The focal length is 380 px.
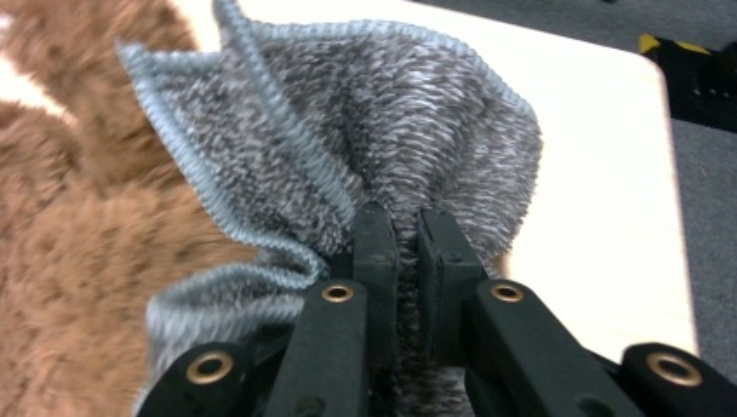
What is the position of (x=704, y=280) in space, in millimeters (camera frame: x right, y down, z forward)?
(817, 176, 910)

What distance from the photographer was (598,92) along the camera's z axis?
0.313m

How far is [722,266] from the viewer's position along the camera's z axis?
36.51 inches

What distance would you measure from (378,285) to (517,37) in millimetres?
337

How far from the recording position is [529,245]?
0.822ft

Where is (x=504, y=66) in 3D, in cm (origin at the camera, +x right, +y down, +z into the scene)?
(11.7, -12.1, 32.1)

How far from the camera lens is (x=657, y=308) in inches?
9.29

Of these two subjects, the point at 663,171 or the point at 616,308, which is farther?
the point at 663,171

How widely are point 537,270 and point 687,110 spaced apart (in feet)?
4.193

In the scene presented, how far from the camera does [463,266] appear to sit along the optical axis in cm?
7.7

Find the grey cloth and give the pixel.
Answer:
(383, 122)

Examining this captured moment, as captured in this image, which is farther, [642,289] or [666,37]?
[666,37]

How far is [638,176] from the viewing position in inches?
10.99

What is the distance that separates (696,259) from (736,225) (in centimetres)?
17.2

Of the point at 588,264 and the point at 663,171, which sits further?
the point at 663,171

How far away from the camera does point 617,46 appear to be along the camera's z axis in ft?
4.080

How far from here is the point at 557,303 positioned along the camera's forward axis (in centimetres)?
23.4

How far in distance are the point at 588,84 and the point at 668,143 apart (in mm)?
77
